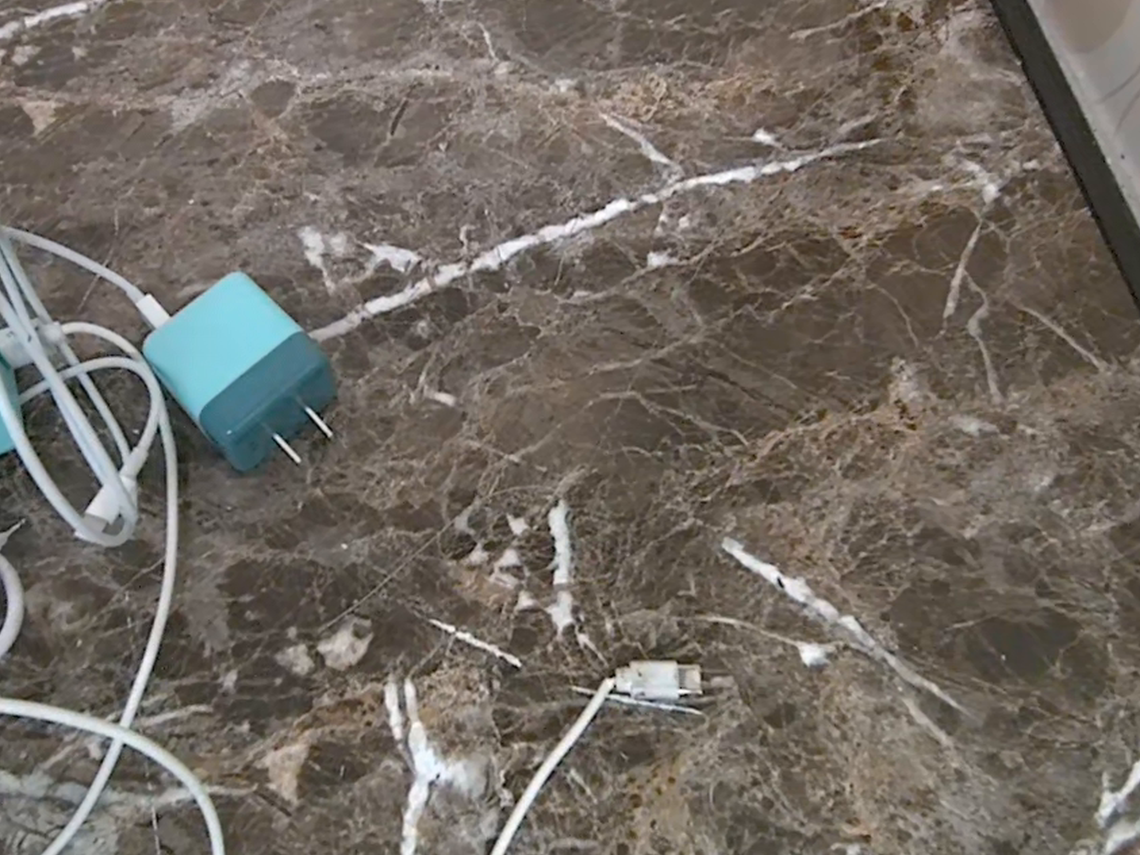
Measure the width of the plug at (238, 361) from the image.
5.1cm.
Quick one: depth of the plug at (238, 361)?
27.9cm.
